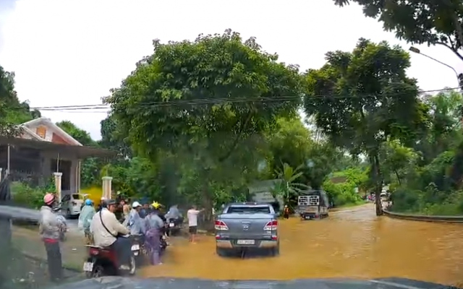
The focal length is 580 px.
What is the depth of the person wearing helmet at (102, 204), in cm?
792.0
